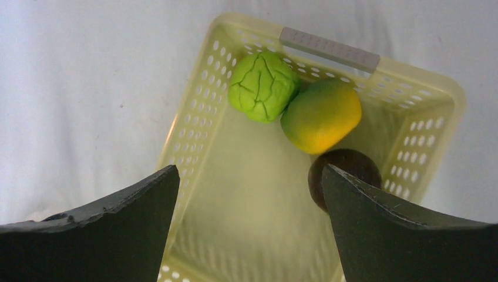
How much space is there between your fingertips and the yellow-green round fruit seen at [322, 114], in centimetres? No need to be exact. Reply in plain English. Distance from the fingertips to the yellow-green round fruit seen at [322, 114]: 10 centimetres.
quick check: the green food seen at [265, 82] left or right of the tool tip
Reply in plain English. Horizontally, the green food seen at [265, 82] is offset from the gripper to the right.
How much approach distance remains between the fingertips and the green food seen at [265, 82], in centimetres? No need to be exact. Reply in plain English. Along where the gripper points, the separation between its tips and the green food seen at [265, 82] is 10 centimetres.
